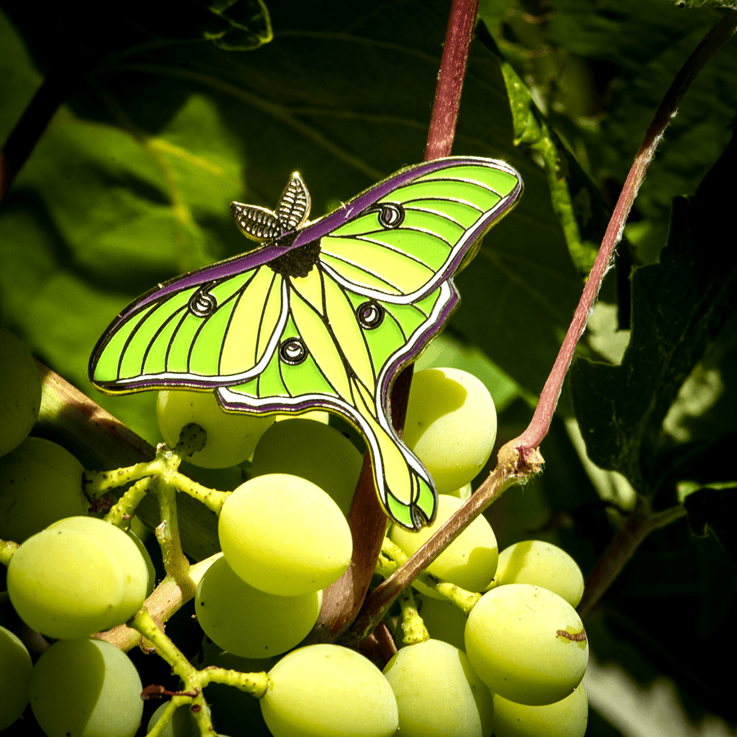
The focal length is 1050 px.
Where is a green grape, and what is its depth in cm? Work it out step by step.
Location: (76, 578)
Edges: (7, 590), (145, 567)
Apparent size = sqrt((145 - 7)^2 + (590 - 567)^2) = 140 px
True size: about 1.5 cm
Depth = focal length * true size / apparent size = 1050 * 1.5 / 140 = 11.2 cm
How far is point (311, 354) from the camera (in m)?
0.127
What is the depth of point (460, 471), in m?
0.142
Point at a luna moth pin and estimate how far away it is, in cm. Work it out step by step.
Location: (322, 310)
Edges: (109, 392), (522, 189)
Apparent size = sqrt((522 - 109)^2 + (392 - 189)^2) = 460 px
True size: about 5.6 cm
Depth = focal length * true size / apparent size = 1050 * 5.6 / 460 = 12.8 cm
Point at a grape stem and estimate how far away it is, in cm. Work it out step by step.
Location: (160, 605)
Edges: (110, 643), (222, 554)
Apparent size = sqrt((222 - 110)^2 + (643 - 554)^2) = 143 px
True size: about 1.7 cm
Depth = focal length * true size / apparent size = 1050 * 1.7 / 143 = 12.5 cm
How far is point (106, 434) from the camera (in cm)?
14.1
